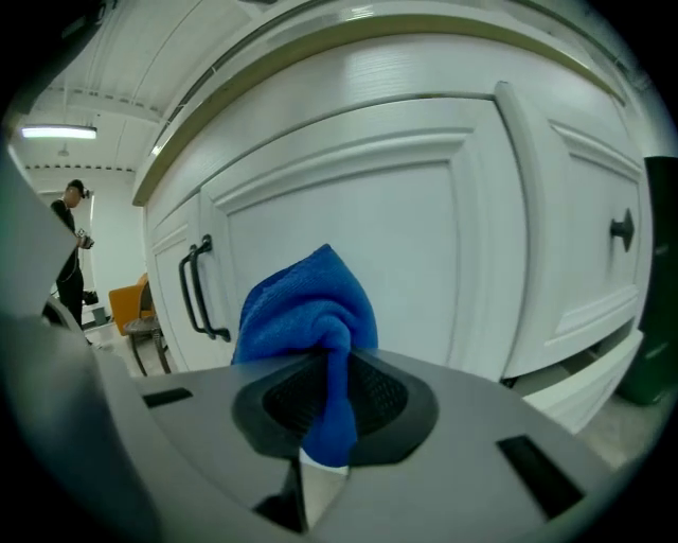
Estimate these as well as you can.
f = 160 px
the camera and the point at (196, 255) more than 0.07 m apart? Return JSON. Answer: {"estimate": true}
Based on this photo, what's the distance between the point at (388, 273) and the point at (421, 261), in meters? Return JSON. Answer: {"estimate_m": 0.022}
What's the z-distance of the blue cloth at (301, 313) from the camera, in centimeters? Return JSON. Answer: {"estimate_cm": 9.7}
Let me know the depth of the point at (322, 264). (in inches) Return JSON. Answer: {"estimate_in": 4.1}
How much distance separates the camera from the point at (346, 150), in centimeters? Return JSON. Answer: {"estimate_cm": 9.3}
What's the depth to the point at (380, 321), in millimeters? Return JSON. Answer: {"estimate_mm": 108}
